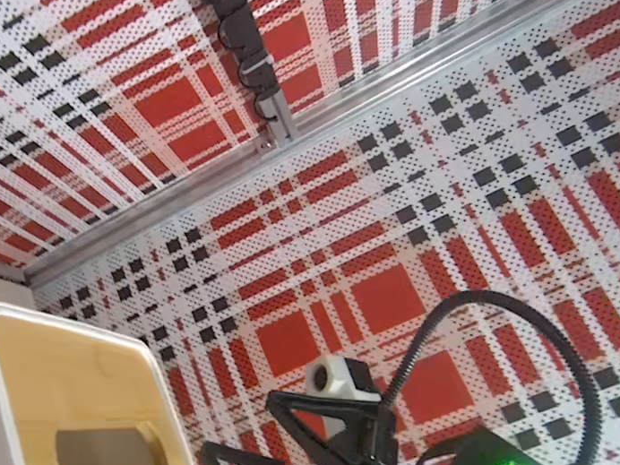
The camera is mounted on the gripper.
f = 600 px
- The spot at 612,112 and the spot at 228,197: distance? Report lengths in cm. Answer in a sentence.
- Between the spot at 612,112 and the spot at 228,197, the distance is 47.4cm.
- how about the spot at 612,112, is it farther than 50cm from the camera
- yes
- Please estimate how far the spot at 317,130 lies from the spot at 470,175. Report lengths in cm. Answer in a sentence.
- The straight-line distance between the spot at 317,130 and the spot at 470,175 is 20.2cm.
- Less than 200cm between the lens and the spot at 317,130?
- yes
